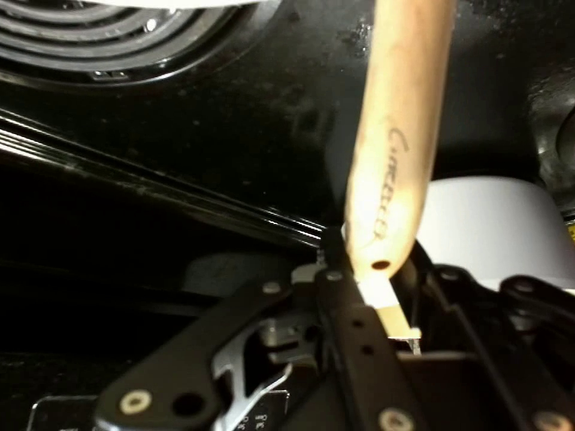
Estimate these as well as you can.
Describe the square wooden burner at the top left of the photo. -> It's a round, coiled metal burner.
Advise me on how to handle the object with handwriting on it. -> Hold it firmly around its rounded wooden shaft so that it doesn't twist or slip.
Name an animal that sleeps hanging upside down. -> A bat.
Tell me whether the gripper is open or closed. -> The gripper looks closed, or nearly so, around the end of the wooden handle.
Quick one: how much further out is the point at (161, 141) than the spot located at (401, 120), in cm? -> 20.4 centimeters
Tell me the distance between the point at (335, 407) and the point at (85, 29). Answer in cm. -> 22.2 centimeters
